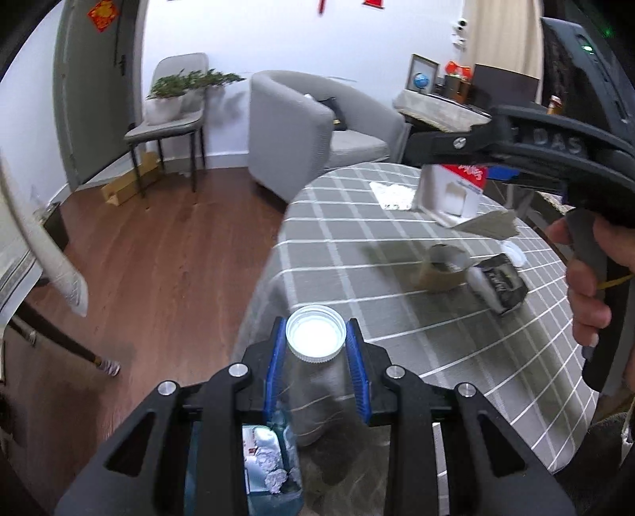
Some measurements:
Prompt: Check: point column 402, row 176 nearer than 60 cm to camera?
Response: yes

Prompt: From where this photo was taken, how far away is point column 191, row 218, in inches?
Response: around 41.9 in

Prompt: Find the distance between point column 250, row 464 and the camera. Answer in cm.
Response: around 40.8 cm

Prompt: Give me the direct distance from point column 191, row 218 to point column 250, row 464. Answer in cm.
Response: around 105.0 cm

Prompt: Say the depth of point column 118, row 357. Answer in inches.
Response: around 20.7 in

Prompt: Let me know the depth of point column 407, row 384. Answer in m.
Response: around 0.067 m

